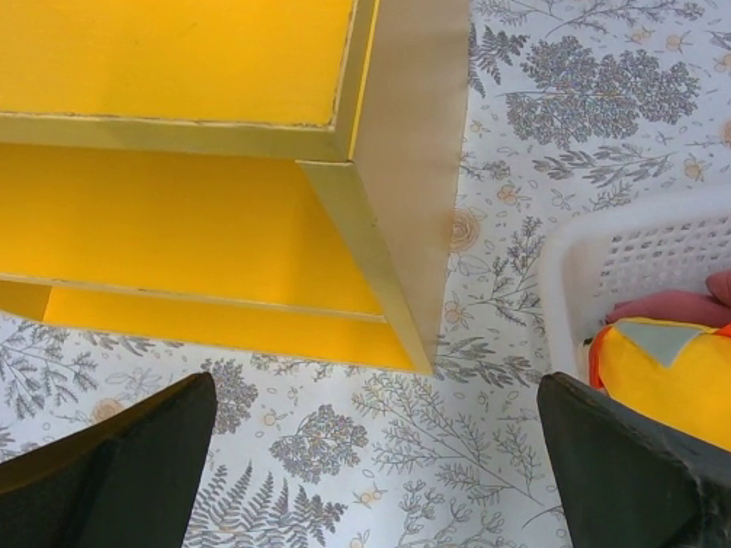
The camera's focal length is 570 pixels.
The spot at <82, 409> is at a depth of 471 millimetres.
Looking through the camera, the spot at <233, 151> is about 117 millimetres away.
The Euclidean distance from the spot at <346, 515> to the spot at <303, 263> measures 234 millimetres.
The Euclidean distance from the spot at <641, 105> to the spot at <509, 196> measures 135 millimetres.
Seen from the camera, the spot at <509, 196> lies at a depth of 465 millimetres.
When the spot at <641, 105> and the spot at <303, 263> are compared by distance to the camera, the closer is the spot at <303, 263>.
